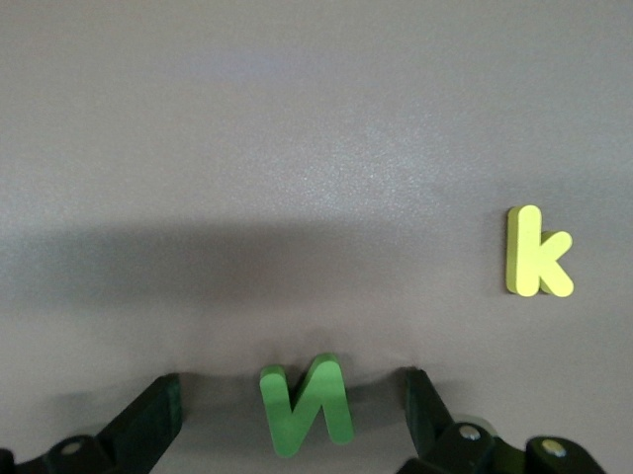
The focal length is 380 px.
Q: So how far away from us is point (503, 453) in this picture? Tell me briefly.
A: From where the picture was taken, point (503, 453) is about 101 mm away.
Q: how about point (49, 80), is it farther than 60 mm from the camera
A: Yes.
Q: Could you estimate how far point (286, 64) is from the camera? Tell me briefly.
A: Looking through the camera, point (286, 64) is about 136 mm away.
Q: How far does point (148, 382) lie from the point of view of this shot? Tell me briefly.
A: In this image, the depth of point (148, 382) is roughly 139 mm.
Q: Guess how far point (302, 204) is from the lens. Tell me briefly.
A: Along the camera's viewing axis, point (302, 204) is 139 mm out.
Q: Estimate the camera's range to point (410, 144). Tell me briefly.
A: The camera is separated from point (410, 144) by 140 mm.
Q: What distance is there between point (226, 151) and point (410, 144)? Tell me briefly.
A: The segment joining point (226, 151) and point (410, 144) has a length of 67 mm.
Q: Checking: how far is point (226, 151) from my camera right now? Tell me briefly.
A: Point (226, 151) has a depth from the camera of 137 mm.
